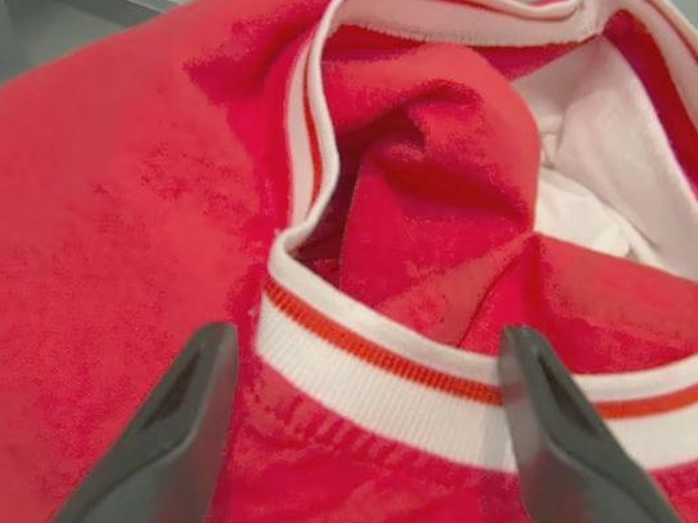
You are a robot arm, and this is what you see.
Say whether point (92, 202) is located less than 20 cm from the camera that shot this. Yes
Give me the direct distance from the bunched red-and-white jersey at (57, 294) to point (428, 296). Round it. Looks like 7 cm.
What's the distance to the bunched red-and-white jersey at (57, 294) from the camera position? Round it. Approximately 12 cm.
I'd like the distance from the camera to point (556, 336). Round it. Its depth is about 12 cm.
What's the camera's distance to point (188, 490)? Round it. Around 8 cm.
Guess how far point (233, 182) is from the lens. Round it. Depth: 12 cm.
